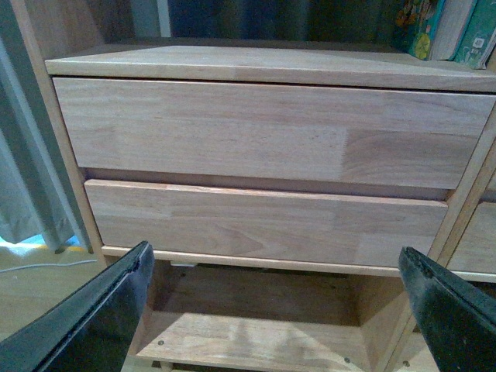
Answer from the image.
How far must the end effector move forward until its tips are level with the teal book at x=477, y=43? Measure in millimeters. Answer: Around 349 mm to go.
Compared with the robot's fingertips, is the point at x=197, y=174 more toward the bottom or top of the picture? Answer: The point at x=197, y=174 is nearer the top of the picture than the robot's fingertips.
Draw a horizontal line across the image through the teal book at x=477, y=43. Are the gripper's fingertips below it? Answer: Yes.
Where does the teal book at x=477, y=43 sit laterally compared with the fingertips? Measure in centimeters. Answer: Around 28.1 cm to the right.
